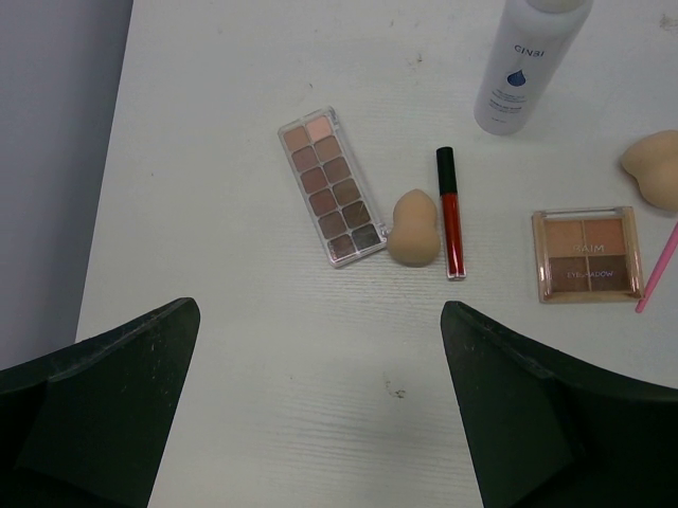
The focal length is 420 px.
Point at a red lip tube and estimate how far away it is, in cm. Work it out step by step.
Pixel: (446, 153)
Edges: (445, 147), (457, 280)
Size in pixels = √((457 − 445)² + (280 − 147)²) = 134 px
Actual size ≈ 10.4 cm
Distance from the camera = focal length × actual size ÷ size in pixels = 420 × 10.4 ÷ 134 = 32.6 cm
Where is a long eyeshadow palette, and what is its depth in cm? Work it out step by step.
Pixel: (350, 227)
Edges: (304, 199), (362, 175)
Size in pixels = √((362 − 304)² + (199 − 175)²) = 63 px
Actual size ≈ 5.1 cm
Distance from the camera = focal length × actual size ÷ size in pixels = 420 × 5.1 ÷ 63 = 34.0 cm
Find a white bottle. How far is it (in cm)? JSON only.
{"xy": [537, 32], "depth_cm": 21.4}
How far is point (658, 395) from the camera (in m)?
0.062
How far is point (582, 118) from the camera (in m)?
0.317
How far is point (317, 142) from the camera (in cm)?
34.8
